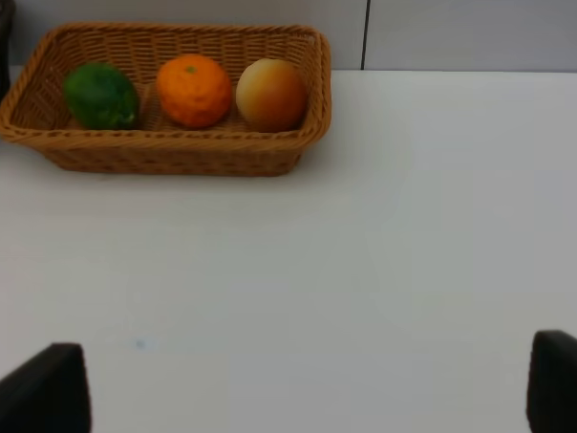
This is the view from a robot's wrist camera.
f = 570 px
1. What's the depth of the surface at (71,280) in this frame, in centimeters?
about 47.3 cm
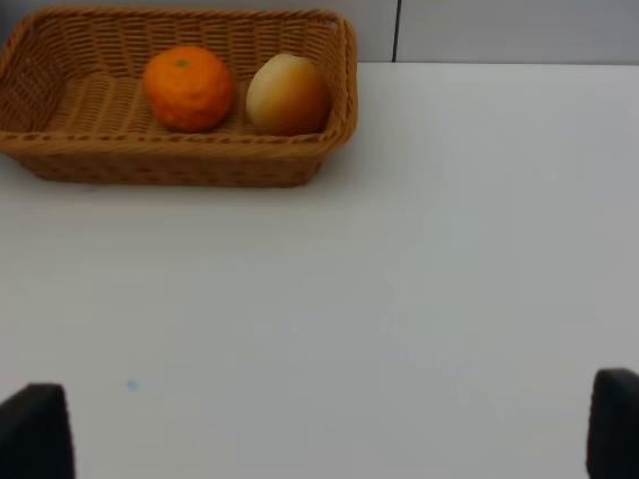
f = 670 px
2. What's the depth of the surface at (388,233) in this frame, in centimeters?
about 52.4 cm
